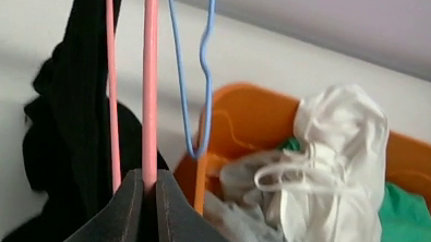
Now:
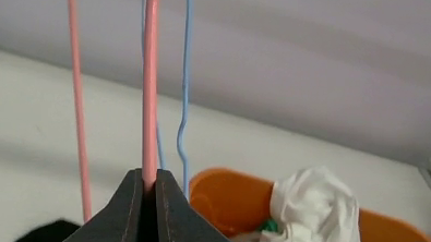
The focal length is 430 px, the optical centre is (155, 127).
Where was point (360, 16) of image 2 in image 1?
out of view
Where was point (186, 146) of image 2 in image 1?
[209, 59]
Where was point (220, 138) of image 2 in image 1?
[244, 51]
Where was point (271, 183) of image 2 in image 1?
[297, 101]
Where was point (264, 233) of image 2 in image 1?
[285, 152]
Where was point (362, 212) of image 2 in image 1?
[392, 134]
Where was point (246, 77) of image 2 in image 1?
out of view
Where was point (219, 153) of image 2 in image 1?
[242, 67]
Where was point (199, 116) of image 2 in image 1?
[222, 26]
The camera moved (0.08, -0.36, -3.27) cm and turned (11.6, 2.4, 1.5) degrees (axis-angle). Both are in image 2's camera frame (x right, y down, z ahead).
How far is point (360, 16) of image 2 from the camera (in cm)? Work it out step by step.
In image 1: out of view, so can't triangulate
Depth by eye ≈ 78.6 cm
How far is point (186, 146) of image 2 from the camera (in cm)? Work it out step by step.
In image 1: (209, 59)
Lens distortion: small
Corrected for the turn = (209, 59) rotated by (-11.6, -2.4, -1.5) degrees = (190, 146)
Parallax in x = 190 − 186 = 4 px, too small to triangulate
Depth by eye ≈ 80.6 cm
